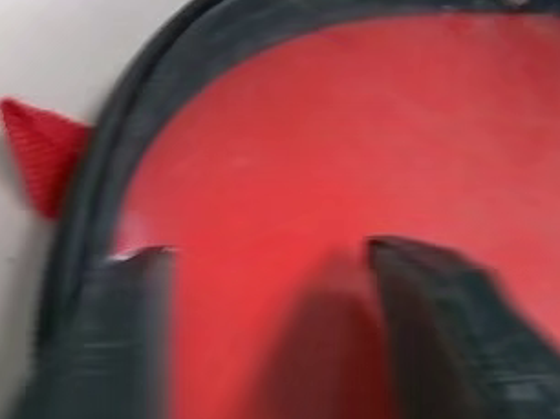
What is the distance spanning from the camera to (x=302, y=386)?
9.4 centimetres

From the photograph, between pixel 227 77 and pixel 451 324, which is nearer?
pixel 451 324

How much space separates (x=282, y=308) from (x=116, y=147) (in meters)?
0.032

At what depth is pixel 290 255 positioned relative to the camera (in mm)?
102

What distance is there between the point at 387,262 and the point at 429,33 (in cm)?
5.6

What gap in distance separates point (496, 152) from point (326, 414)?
5.6 cm

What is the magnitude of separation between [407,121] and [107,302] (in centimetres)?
6.5

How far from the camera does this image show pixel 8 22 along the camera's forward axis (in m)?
0.138

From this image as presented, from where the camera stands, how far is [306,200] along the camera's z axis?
108 millimetres

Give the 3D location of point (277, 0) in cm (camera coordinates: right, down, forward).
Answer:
(-0.1, -3.7, 12.7)

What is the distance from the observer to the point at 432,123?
4.88 inches

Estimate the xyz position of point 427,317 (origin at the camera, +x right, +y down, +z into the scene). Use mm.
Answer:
(15, 11, 79)

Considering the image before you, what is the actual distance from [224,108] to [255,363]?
40 mm

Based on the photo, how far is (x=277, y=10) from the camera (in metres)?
0.127

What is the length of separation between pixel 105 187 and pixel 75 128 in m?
0.024

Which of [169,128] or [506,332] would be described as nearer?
[506,332]

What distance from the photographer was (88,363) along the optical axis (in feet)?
0.219

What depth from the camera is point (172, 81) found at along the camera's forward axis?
4.37 inches

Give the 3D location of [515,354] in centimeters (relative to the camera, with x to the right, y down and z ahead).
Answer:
(2.2, 1.4, 7.1)

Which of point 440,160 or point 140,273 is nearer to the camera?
point 140,273

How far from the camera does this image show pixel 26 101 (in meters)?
0.126
